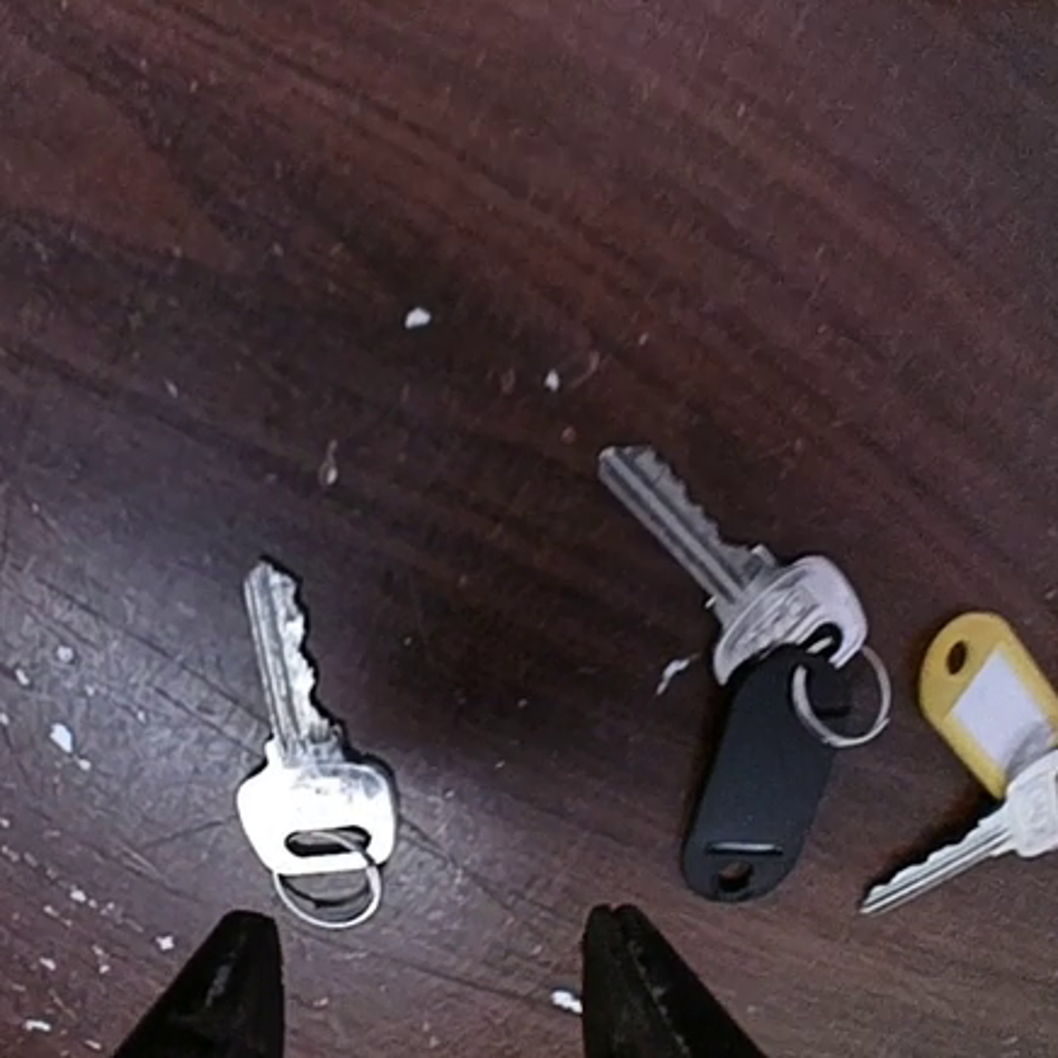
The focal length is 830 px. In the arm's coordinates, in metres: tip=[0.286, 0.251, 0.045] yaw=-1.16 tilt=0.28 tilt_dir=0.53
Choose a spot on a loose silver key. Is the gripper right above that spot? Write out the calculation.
Loose silver key: at (306, 746)
Spot straight below the gripper: (437, 814)
Error right in the image ≈ -0.020 m
Error up in the image ≈ 0.013 m
Image right, in the arm's axes = (cos(yaw), sin(yaw)) = (cos(-1.16), sin(-1.16)) = (0.399, -0.917)
Image up, in the arm's axes = (-sin(yaw), cos(yaw)) = (0.917, 0.399)
Move = error right × image right + error up × image up = -0.020 × (0.399, -0.917) + 0.013 × (0.917, 0.399) = (0.004, 0.024) m
Target = tip + move = (0.286, 0.251) + (0.004, 0.024) = (0.290, 0.275) m
Length of the move = √(0.004² + 0.024²) = 0.024 m
Lined up (within 0.02 m)? 0.024 ≥ 0.02, so no
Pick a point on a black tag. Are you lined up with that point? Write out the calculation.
Black tag: at (755, 777)
Spot straight below the gripper: (437, 814)
Error right in the image ≈ 0.051 m
Error up in the image ≈ 0.005 m
Image right, in the arm's axes = (cos(yaw), sin(yaw)) = (cos(-1.16), sin(-1.16)) = (0.399, -0.917)
Image up, in the arm's axes = (-sin(yaw), cos(yaw)) = (0.917, 0.399)
Move = error right × image right + error up × image up = 0.051 × (0.399, -0.917) + 0.005 × (0.917, 0.399) = (0.025, -0.045) m
Target = tip + move = (0.286, 0.251) + (0.025, -0.045) = (0.311, 0.206) m
Length of the move = √(0.025² + (-0.045)²) = 0.051 m
Lined up (within 0.02 m)? 0.051 ≥ 0.02, so no
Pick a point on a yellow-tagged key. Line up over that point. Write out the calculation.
Yellow-tagged key: at (1027, 811)
Spot straight below the gripper: (437, 814)
Error right in the image ≈ 0.112 m
Error up in the image ≈ -0.010 m
Image right, in the arm's axes = (cos(yaw), sin(yaw)) = (cos(-1.16), sin(-1.16)) = (0.399, -0.917)
Image up, in the arm's axes = (-sin(yaw), cos(yaw)) = (0.917, 0.399)
Move = error right × image right + error up × image up = 0.112 × (0.399, -0.917) + (-0.010) × (0.917, 0.399) = (0.036, -0.107) m
Target = tip + move = (0.286, 0.251) + (0.036, -0.107) = (0.322, 0.144) m
Length of the move = √(0.036² + (-0.107)²) = 0.113 m
Already lined up (within 0.02 m)? 0.113 ≥ 0.02, so no
